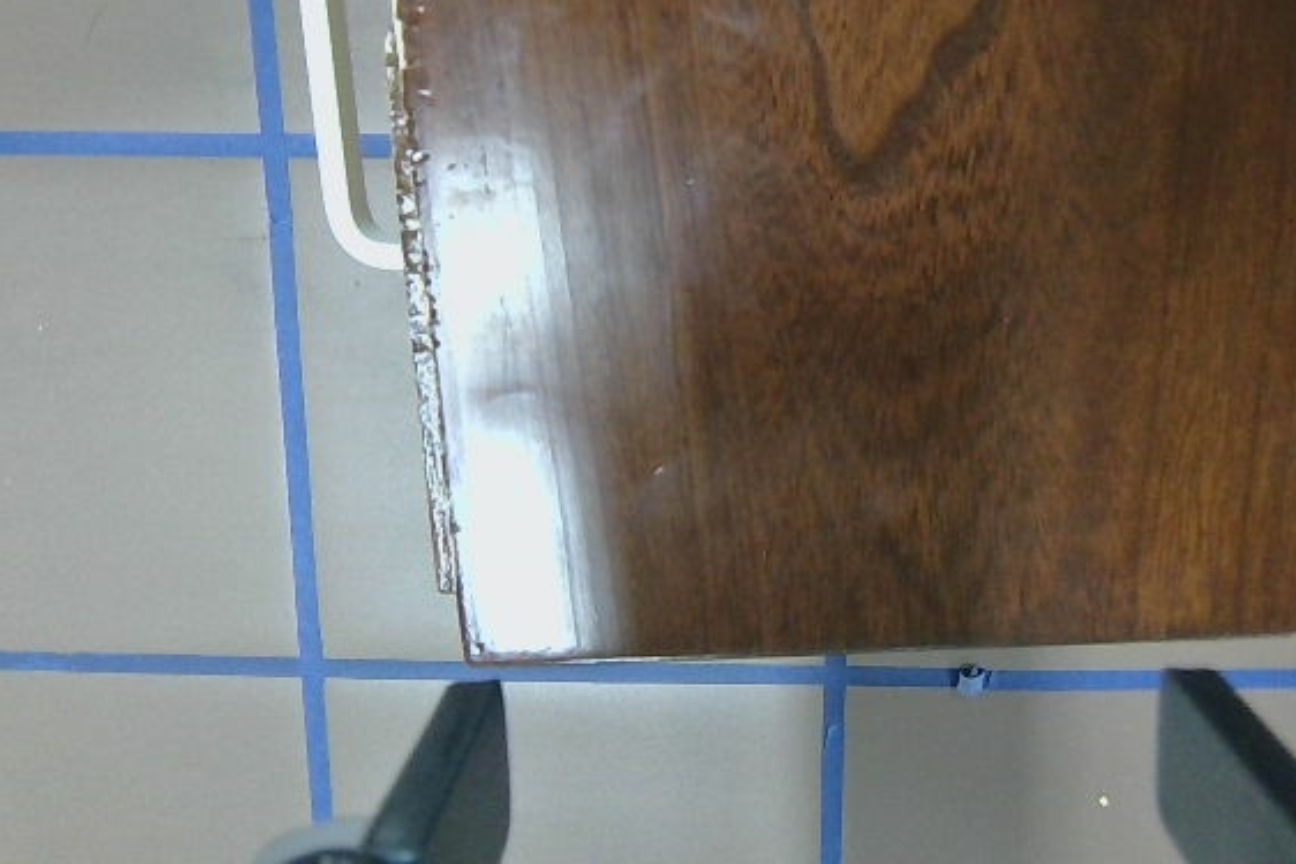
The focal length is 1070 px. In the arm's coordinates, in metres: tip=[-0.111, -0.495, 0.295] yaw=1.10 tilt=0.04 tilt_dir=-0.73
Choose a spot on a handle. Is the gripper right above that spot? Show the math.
Handle: pixel (317, 21)
Going straight down, the gripper lands at: (801, 501)
Offset right in the picture: about -0.126 m
Offset up in the picture: about 0.119 m
Picture right, in the arm's axes = (cos(yaw), sin(yaw)) = (cos(1.10), sin(1.10)) = (0.454, 0.891)
Picture up, in the arm's axes = (-sin(yaw), cos(yaw)) = (-0.891, 0.454)
Move = offset right * picture right + offset up * picture up = -0.126 * (0.454, 0.891) + 0.119 * (-0.891, 0.454) = (-0.163, -0.058) m
New position = tip + move = (-0.111, -0.495) + (-0.163, -0.058) = (-0.274, -0.553) m
Distance to move = sqrt((-0.163)^2 + (-0.058)^2) = 0.173 m
Lined up (within 0.02 m)? 0.173 >= 0.02, so no
